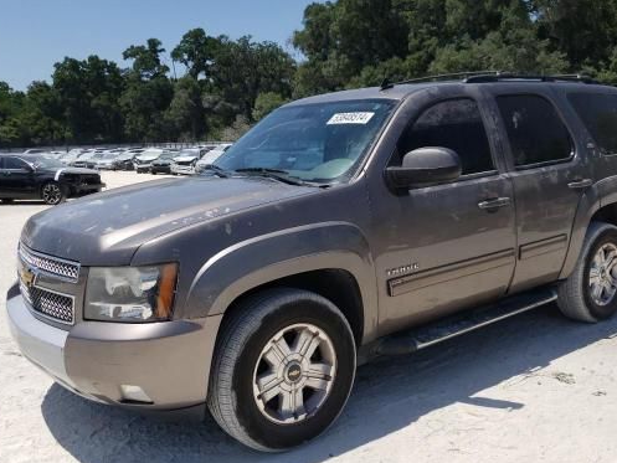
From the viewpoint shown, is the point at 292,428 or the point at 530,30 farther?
the point at 530,30

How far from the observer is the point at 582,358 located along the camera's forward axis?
4.66m

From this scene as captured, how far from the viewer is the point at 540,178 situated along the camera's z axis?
15.4ft

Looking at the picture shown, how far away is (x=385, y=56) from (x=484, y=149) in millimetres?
73398

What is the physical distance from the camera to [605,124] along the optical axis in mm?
5433

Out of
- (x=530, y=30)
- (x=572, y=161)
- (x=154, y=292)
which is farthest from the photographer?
(x=530, y=30)

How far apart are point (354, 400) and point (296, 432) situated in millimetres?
733

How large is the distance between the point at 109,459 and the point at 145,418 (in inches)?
18.8

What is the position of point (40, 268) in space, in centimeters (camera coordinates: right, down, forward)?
(-139, 20, 357)

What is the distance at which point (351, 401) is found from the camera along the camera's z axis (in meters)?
4.10

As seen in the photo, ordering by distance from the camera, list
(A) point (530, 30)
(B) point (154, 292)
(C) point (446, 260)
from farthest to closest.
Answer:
(A) point (530, 30) > (C) point (446, 260) > (B) point (154, 292)

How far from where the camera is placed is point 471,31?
2557 inches

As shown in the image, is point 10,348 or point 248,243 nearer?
point 248,243

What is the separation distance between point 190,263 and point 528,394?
89.8 inches

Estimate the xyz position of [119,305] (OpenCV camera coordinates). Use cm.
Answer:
(-87, 35, 316)

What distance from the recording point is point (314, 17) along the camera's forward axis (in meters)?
80.5

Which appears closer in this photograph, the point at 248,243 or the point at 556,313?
the point at 248,243

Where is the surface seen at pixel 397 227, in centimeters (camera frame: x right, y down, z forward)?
(51, -2, 385)

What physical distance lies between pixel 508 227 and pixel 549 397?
3.70ft

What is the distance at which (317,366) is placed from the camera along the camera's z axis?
3578 mm

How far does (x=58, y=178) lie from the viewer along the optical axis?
65.6 ft

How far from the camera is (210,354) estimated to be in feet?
10.5

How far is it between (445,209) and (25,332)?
2.45 meters
